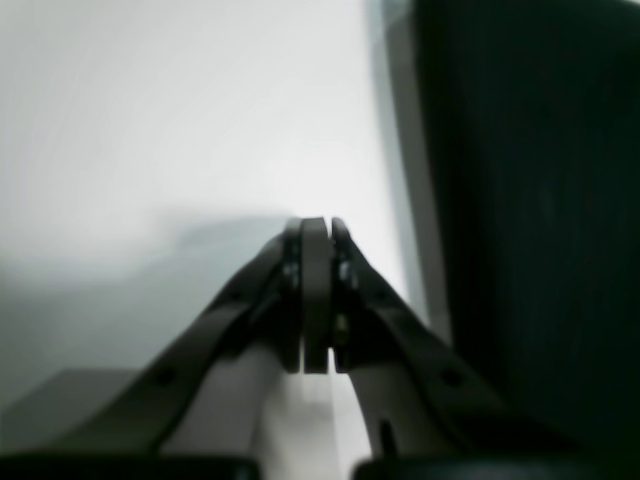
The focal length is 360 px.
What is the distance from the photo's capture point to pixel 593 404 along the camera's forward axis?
147mm

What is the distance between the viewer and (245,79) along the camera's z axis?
0.134 metres

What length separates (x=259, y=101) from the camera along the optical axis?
0.134 metres

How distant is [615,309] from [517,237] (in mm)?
54

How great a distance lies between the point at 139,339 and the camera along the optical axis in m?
0.118

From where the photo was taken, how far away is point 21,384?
0.369 ft

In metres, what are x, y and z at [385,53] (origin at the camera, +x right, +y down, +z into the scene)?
(0.026, -0.073, 0.143)

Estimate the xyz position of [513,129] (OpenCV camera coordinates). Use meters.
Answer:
(0.079, -0.046, 0.151)

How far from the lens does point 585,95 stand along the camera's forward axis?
158 millimetres

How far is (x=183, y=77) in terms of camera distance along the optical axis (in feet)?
0.427

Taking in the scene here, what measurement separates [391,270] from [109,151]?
0.108 metres

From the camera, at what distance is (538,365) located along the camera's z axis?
0.144m

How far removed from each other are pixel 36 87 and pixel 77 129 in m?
0.020

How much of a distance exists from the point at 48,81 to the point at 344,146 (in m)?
0.104

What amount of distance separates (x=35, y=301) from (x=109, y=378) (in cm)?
3.5

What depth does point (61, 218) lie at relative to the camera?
11.7cm

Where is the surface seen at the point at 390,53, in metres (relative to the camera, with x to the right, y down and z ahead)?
(0.028, -0.073, 0.144)

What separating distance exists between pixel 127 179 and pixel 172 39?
0.178 ft
